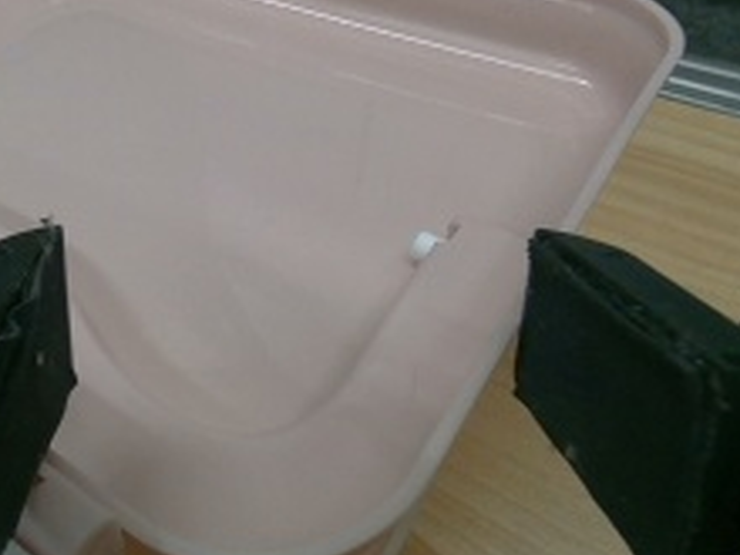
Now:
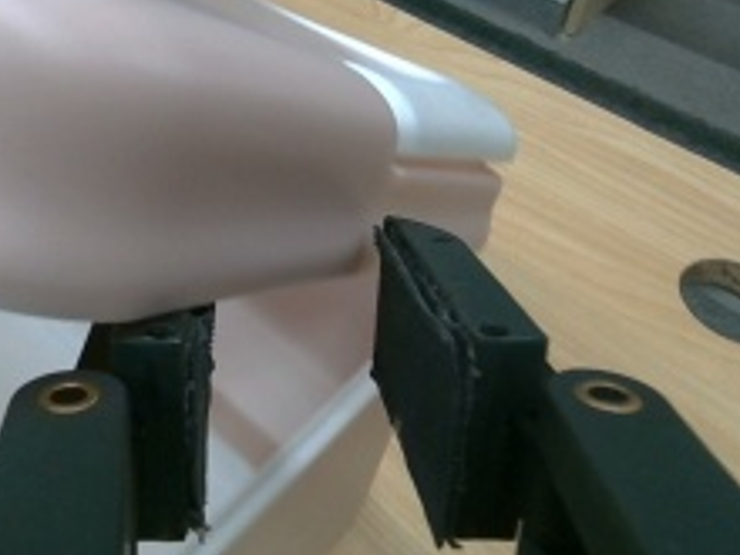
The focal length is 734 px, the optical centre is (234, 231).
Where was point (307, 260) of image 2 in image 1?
out of view
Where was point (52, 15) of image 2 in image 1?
out of view
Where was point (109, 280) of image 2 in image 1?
out of view
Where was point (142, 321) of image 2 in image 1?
on the gripper
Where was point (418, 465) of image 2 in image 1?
on the gripper
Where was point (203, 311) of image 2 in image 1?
on the gripper
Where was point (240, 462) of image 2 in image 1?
out of view
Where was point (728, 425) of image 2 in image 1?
out of view
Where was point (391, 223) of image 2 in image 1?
on the gripper
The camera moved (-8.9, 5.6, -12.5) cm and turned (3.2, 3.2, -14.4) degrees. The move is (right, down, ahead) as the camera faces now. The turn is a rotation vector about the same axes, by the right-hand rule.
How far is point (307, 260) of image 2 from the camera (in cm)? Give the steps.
Same point in image 1: out of view, so can't triangulate
Depth ≈ 10.7 cm
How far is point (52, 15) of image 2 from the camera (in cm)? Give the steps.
Same point in image 1: out of view, so can't triangulate
Depth ≈ 6.9 cm
